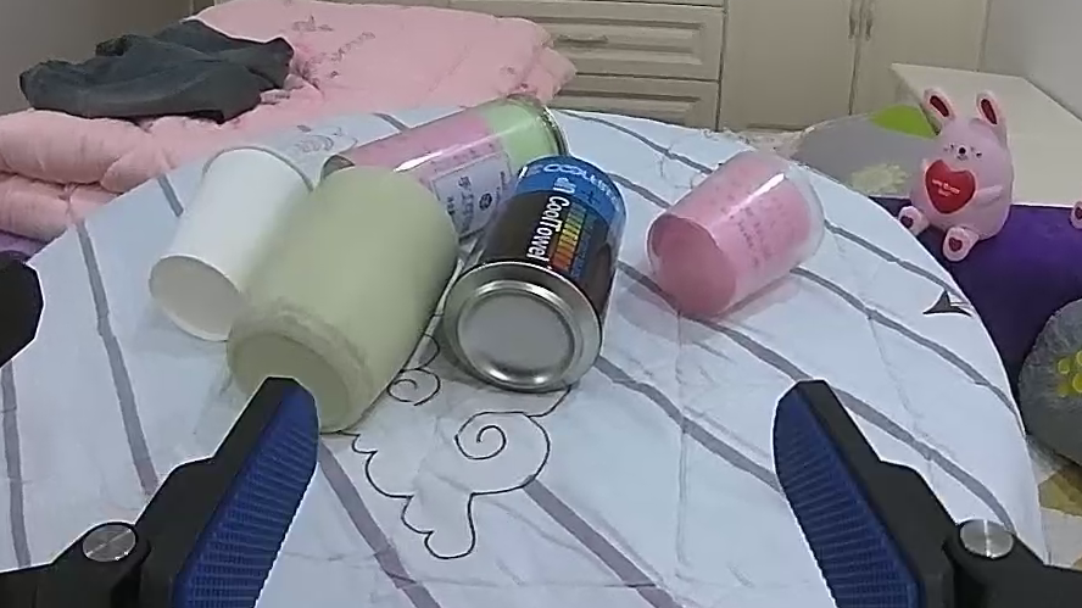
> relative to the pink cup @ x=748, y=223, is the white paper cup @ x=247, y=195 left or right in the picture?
left
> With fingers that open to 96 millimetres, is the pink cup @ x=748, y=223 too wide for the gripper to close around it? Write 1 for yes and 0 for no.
0
